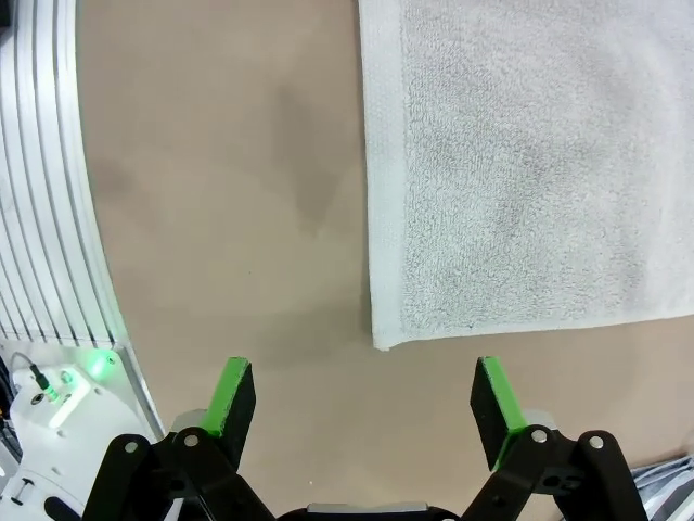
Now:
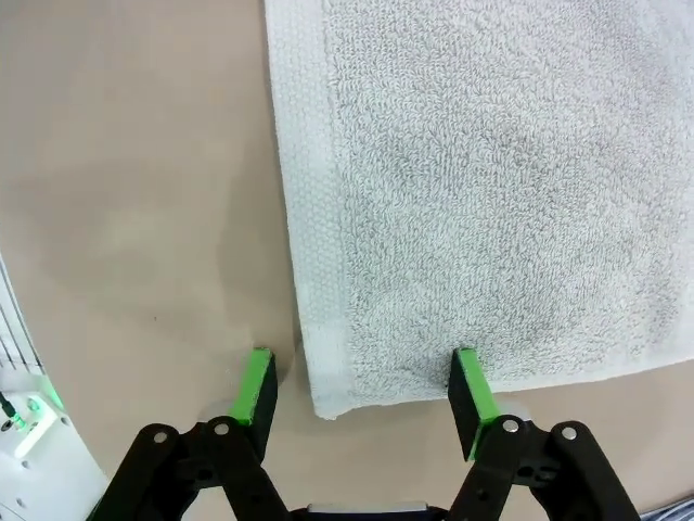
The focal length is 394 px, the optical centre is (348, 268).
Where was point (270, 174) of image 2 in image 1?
[360, 164]
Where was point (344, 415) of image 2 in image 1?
[395, 346]
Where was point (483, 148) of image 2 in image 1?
[502, 152]
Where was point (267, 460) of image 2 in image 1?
[327, 393]
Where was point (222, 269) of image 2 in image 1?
[317, 232]
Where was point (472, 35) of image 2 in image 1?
[499, 77]
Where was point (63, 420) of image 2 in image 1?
[96, 391]
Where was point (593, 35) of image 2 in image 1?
[580, 75]
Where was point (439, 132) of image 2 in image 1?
[475, 141]
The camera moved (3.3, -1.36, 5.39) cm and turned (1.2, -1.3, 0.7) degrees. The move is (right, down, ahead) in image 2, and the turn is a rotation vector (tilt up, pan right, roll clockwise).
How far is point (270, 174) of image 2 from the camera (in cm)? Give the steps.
Match in image 1: (360, 164)
Lens distortion: small
Without the rotation = (360, 164) rotated by (-1.2, 1.3, -0.7) degrees = (368, 172)
Shift in x = 368 - 270 = 98 px
Pixels from centre = 368 - 348 = 20 px
Depth = (focal length · move right - pixels from centre · move ahead) / shift = (394 · 3.3 - 20 · 5.39) / 98 = (1300.2 - 107.8) / 98 = 1192.4 / 98 = 12.2 cm
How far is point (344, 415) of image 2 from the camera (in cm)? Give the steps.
Match in image 1: (395, 346)
Lens distortion: small
Without the rotation = (395, 346) rotated by (-1.2, 1.3, -0.7) degrees = (405, 354)
Shift in x = 405 - 344 = 61 px
Pixels from centre = 405 - 348 = 57 px
Depth = (focal length · move right - pixels from centre · move ahead) / shift = (394 · 3.3 - 57 · 5.39) / 61 = (1300.2 - 307.23) / 61 = 992.97 / 61 = 16.3 cm
